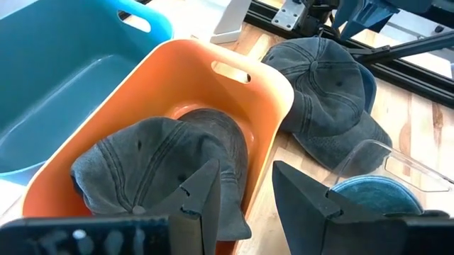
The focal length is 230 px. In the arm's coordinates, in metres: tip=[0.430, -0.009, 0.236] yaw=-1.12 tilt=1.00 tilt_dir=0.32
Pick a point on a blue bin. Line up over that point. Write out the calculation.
Blue bin: at (64, 71)
Going straight down, the gripper lands at: (202, 251)
Error right in the picture: about -0.253 m
Error up in the picture: about 0.256 m
Picture right, in the arm's axes = (cos(yaw), sin(yaw)) = (cos(-1.12), sin(-1.12)) = (0.436, -0.900)
Picture up, in the arm's axes = (-sin(yaw), cos(yaw)) = (0.900, 0.436)
Move = error right * picture right + error up * picture up = -0.253 * (0.436, -0.900) + 0.256 * (0.900, 0.436) = (0.120, 0.339) m
Target = tip + move = (0.430, -0.009) + (0.120, 0.339) = (0.550, 0.330) m
Distance to move = sqrt(0.120^2 + 0.339^2) = 0.360 m
Lined up to begin with (within 0.02 m)? 0.360 >= 0.02, so no
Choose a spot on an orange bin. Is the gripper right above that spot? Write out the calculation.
Orange bin: at (262, 78)
Going straight down, the gripper lands at: (202, 251)
Error right in the picture: about 0.056 m
Error up in the picture: about 0.193 m
Picture right, in the arm's axes = (cos(yaw), sin(yaw)) = (cos(-1.12), sin(-1.12)) = (0.436, -0.900)
Picture up, in the arm's axes = (-sin(yaw), cos(yaw)) = (0.900, 0.436)
Move = error right * picture right + error up * picture up = 0.056 * (0.436, -0.900) + 0.193 * (0.900, 0.436) = (0.198, 0.034) m
Target = tip + move = (0.430, -0.009) + (0.198, 0.034) = (0.628, 0.025) m
Distance to move = sqrt(0.198^2 + 0.034^2) = 0.201 m
Lined up (within 0.02 m)? 0.201 >= 0.02, so no
